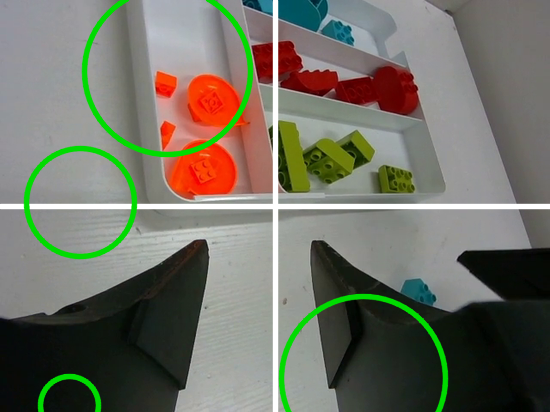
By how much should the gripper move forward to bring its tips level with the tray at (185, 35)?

The remaining forward travel before the fingers are even with the tray at (185, 35) is 22.8 cm.

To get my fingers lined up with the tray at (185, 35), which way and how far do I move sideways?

The horizontal offset in the image from the tool tip to the tray at (185, 35) is 7.5 cm left.

